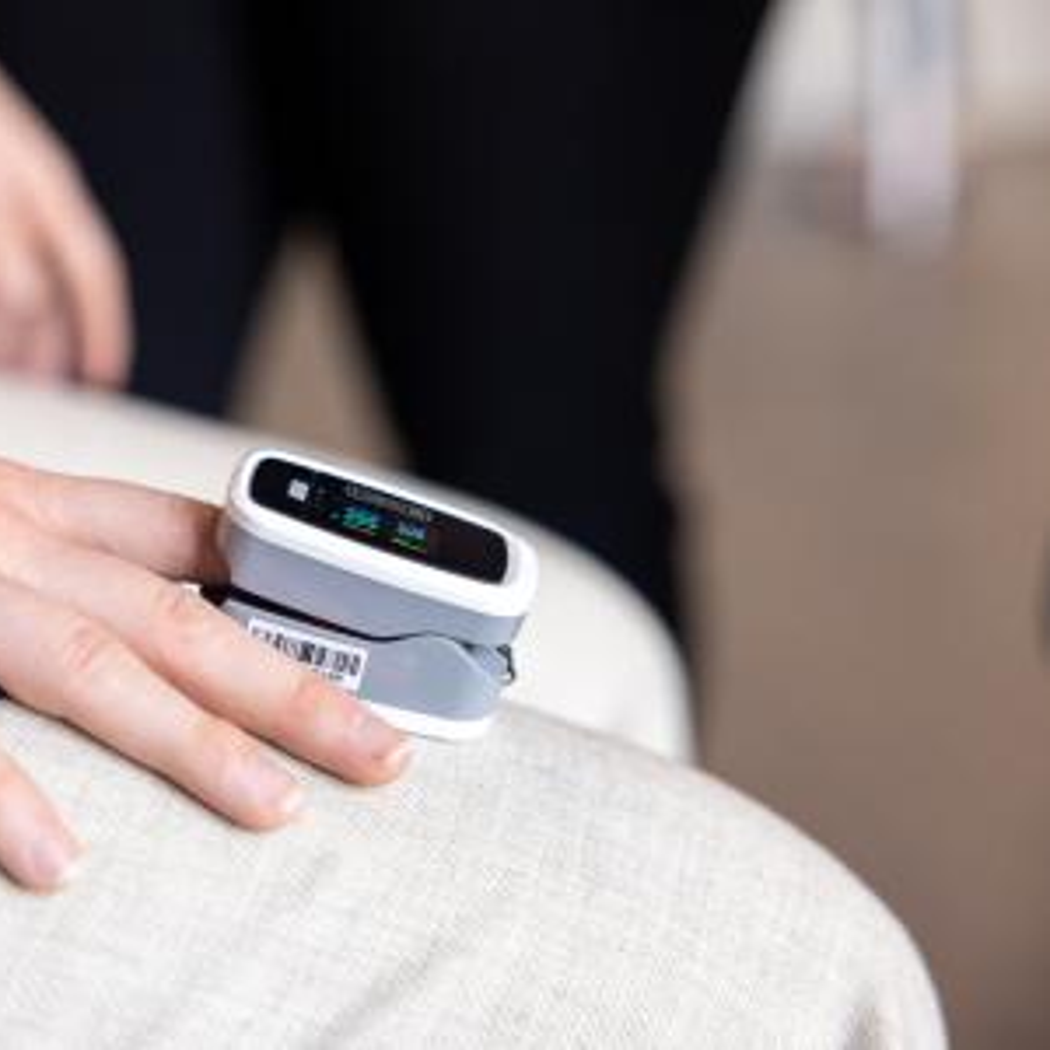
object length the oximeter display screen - 2 in.
